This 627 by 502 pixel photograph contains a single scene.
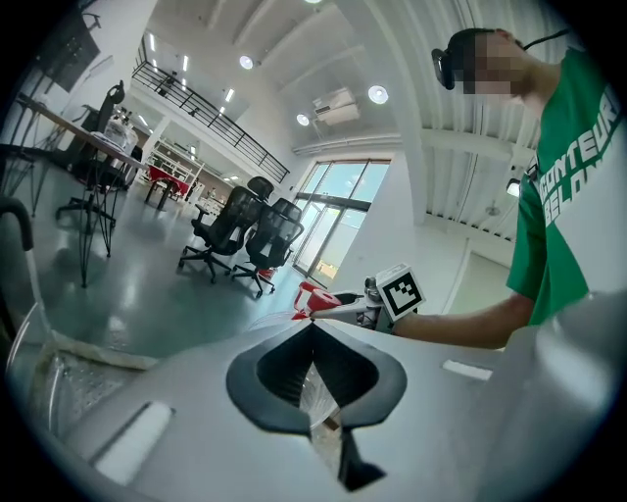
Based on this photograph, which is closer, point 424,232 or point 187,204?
point 424,232

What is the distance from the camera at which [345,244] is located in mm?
4041

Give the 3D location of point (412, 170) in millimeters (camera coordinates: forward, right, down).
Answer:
(1644, 1351, -1046)

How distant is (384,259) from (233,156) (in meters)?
6.066

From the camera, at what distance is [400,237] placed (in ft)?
9.567

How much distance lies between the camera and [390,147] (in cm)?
372.4

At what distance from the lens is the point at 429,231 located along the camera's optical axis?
8.411 ft

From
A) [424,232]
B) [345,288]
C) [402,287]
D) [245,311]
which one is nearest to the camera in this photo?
[402,287]

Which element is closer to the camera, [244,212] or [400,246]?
[244,212]

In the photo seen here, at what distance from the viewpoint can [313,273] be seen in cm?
437.5

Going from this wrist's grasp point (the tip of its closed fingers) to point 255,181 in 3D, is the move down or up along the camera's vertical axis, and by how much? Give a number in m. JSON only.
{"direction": "up", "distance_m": 0.697}

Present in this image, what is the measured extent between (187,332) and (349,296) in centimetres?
98.7

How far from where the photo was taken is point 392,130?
138.29 inches

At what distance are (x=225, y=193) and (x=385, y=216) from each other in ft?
20.921

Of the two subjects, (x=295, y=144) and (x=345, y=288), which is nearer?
(x=345, y=288)

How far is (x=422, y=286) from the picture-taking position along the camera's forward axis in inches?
93.38

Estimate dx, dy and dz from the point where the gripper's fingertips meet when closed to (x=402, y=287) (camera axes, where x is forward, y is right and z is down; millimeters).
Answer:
(95, 130, 9)

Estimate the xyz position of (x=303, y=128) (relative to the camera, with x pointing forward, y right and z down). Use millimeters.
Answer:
(5504, -415, -5229)

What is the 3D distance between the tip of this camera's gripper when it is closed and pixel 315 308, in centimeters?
15.6

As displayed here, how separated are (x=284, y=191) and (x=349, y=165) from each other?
2.986 meters

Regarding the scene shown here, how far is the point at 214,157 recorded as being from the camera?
469.1 cm

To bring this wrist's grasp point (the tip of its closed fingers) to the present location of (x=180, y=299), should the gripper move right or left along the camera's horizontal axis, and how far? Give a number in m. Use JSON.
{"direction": "left", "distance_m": 0.987}

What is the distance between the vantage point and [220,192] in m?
5.714

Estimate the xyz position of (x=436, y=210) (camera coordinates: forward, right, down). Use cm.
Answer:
(235.7, 241.2, -72.8)

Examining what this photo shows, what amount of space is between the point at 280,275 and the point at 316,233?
2.171 metres

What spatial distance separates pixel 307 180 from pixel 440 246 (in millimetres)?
5519

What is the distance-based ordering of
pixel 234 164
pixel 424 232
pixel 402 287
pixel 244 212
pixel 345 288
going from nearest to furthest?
1. pixel 402 287
2. pixel 244 212
3. pixel 424 232
4. pixel 345 288
5. pixel 234 164
